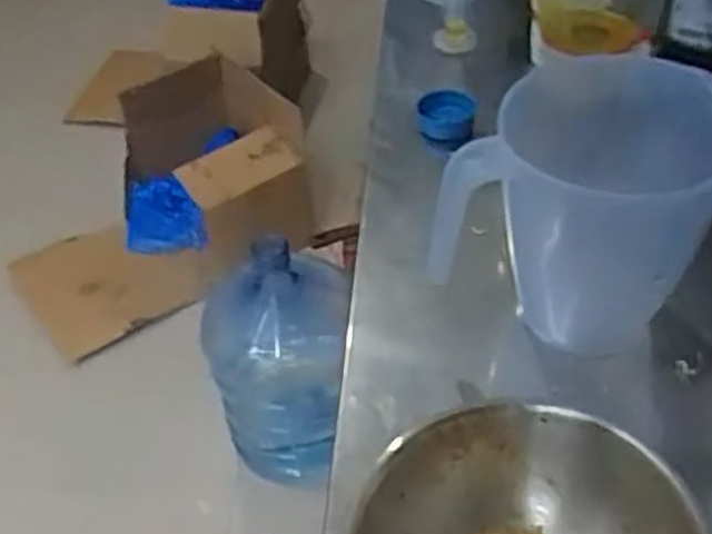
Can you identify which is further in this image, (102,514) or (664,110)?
(102,514)

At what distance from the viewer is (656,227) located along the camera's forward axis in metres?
0.548

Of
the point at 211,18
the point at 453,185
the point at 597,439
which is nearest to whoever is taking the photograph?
the point at 597,439

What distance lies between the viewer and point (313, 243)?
1721 mm

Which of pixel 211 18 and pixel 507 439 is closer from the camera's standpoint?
pixel 507 439

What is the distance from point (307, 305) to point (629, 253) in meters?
0.867

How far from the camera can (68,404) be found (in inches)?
76.13

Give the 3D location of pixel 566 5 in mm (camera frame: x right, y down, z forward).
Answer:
(210, -262, 853)

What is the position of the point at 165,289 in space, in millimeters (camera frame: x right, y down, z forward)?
(-422, 50, 1917)

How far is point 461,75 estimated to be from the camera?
1.015m

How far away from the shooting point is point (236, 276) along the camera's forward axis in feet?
4.699

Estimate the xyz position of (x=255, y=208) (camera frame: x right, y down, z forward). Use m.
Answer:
(-0.212, -0.123, 1.825)

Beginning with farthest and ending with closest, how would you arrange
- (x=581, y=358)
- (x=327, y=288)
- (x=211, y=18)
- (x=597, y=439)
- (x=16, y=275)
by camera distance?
(x=211, y=18) > (x=16, y=275) > (x=327, y=288) > (x=581, y=358) > (x=597, y=439)

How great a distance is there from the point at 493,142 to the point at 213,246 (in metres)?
1.384

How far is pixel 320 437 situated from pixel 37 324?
84.0 cm

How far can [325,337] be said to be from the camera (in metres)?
1.427

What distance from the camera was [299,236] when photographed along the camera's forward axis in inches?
69.99

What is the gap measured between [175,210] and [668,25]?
1398 millimetres

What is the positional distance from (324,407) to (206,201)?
0.790 metres

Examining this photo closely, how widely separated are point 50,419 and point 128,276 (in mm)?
369

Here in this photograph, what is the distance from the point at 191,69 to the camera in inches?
77.43

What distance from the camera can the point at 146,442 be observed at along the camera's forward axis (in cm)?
182.4

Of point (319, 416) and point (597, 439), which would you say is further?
point (319, 416)
